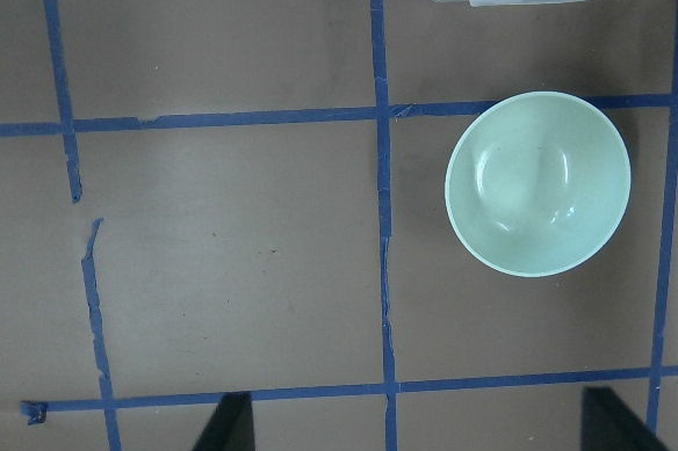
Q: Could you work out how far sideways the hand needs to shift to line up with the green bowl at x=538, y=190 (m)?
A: For the green bowl at x=538, y=190: 0.122 metres to the right.
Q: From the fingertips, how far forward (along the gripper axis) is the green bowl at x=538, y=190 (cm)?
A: Estimated 29.1 centimetres.
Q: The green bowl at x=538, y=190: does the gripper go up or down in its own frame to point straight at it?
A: To aim directly at the green bowl at x=538, y=190, the end effector must shift, in its own frame, up.
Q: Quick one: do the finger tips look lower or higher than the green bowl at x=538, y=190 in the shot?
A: In the shot, the finger tips appear lower than the green bowl at x=538, y=190.
